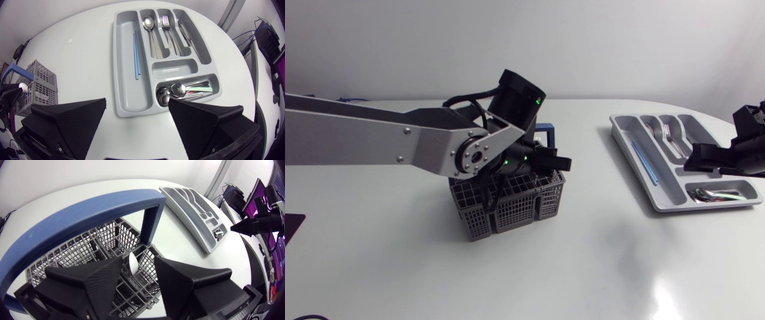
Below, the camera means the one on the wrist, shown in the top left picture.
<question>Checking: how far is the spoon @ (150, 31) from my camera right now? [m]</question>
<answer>0.336m.</answer>
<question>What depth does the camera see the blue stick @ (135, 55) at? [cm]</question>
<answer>29.9cm.</answer>
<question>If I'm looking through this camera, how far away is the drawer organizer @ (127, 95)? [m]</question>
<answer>0.258m.</answer>
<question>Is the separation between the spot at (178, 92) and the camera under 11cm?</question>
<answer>No.</answer>
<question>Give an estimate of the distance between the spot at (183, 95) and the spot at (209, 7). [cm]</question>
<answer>69.9cm.</answer>
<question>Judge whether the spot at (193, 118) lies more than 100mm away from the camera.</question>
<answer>No.</answer>
